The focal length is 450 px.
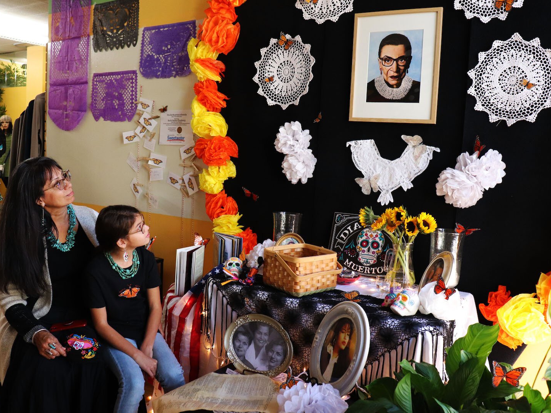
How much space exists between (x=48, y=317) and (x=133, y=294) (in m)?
0.38

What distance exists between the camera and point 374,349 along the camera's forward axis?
1.75 metres

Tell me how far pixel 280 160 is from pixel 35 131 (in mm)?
2757

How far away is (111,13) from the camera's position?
3599 mm

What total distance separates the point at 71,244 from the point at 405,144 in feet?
5.64

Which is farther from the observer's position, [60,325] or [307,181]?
[307,181]

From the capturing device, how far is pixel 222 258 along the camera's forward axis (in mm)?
2504

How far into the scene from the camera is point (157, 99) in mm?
3357

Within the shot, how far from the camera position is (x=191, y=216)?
3273mm

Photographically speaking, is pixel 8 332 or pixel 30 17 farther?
pixel 30 17

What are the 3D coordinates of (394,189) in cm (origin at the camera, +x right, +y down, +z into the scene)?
(63, -9, 238)

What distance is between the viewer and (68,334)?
1.94 metres

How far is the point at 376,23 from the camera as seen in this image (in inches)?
92.4

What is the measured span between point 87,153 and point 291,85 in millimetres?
2110

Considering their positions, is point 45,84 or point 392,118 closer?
point 392,118

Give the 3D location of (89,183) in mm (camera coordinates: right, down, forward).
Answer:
(-1592, -195, 3917)

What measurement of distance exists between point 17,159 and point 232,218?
2.84 metres

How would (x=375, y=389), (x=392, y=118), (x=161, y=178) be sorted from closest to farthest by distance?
1. (x=375, y=389)
2. (x=392, y=118)
3. (x=161, y=178)

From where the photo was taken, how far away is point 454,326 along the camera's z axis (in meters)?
1.81

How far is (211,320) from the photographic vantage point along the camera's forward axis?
2242 mm

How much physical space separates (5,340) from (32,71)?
5.90m

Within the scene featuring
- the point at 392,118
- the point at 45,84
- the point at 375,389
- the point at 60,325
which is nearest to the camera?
the point at 375,389

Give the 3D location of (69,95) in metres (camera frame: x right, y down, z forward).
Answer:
(-1.77, -0.96, 3.93)
